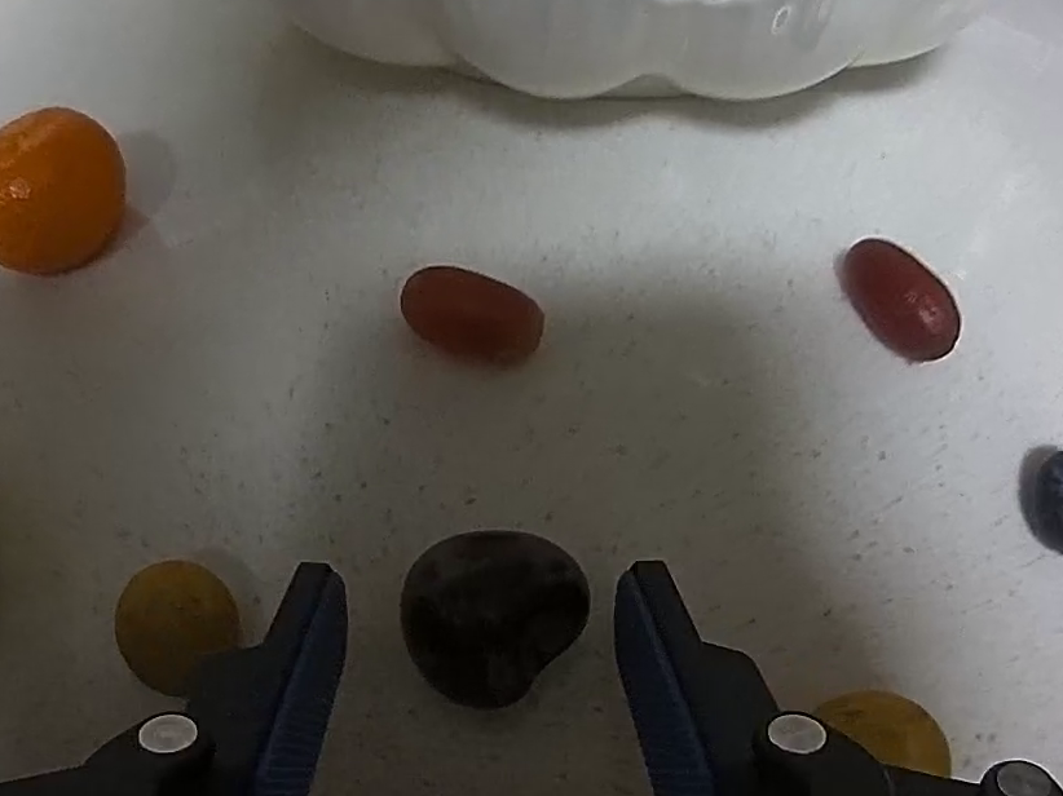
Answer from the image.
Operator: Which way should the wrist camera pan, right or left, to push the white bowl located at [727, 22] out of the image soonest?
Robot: left
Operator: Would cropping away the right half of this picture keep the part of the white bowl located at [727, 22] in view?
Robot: no
